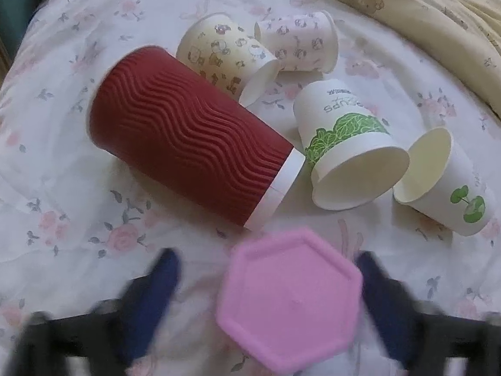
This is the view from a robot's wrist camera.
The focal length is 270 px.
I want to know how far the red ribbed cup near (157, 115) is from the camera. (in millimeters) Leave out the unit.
136
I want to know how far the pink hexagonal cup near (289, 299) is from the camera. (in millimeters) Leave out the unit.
82
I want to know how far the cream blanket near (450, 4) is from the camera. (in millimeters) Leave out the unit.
308
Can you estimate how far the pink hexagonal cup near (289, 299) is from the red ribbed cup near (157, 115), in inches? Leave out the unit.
4.5
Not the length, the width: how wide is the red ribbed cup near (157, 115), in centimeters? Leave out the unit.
6.5
